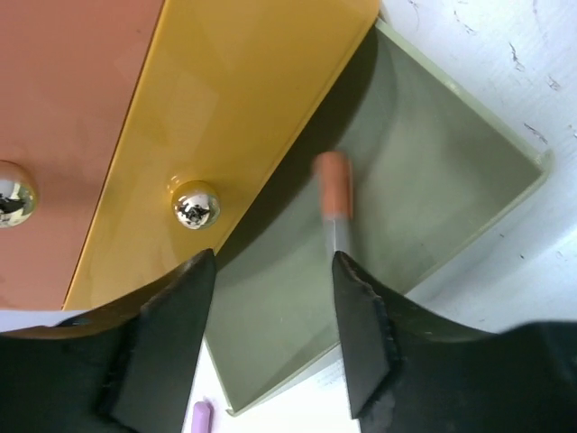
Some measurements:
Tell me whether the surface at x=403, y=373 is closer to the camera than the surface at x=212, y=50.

Yes

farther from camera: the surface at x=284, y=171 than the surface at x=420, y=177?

Yes

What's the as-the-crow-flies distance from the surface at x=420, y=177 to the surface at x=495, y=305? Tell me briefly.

That's roughly 8.4 centimeters.

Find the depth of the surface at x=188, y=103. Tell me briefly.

13.1 centimeters from the camera.

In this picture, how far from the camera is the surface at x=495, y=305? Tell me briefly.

19.7 centimeters, roughly.

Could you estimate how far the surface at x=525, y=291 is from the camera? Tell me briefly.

That's 18.6 centimeters.

